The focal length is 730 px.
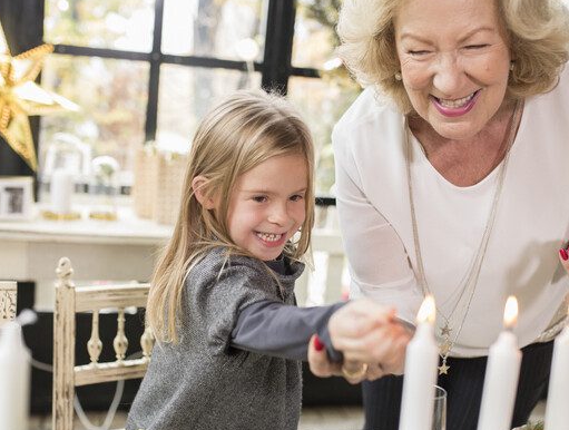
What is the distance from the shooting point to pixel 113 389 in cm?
300

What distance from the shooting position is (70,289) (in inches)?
56.7

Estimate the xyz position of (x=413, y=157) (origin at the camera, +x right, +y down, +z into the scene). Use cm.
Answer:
(28, -12, 156)

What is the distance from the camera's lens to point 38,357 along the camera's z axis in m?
2.87

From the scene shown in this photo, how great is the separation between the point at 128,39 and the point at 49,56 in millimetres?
296

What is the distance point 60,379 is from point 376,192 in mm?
747

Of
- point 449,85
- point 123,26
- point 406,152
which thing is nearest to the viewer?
point 449,85

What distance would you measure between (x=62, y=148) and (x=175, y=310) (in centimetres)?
156

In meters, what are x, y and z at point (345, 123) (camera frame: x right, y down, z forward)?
(0.13, -0.20, 1.60)

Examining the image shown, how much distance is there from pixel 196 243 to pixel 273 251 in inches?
5.7

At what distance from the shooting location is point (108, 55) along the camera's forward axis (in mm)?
2735

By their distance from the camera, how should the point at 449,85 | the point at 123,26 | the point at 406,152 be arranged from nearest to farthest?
the point at 449,85, the point at 406,152, the point at 123,26

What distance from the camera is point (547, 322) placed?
63.6 inches

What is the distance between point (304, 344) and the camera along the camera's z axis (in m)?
0.88

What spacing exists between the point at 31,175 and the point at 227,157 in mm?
1591

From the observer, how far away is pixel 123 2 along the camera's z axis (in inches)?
107

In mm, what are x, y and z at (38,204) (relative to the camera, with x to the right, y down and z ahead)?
(-935, -40, 2775)

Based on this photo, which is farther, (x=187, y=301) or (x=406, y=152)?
(x=406, y=152)

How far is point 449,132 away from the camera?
138 centimetres

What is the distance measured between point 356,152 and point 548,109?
404 mm

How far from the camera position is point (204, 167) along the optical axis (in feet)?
4.65

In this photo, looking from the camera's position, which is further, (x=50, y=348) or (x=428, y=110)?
(x=50, y=348)
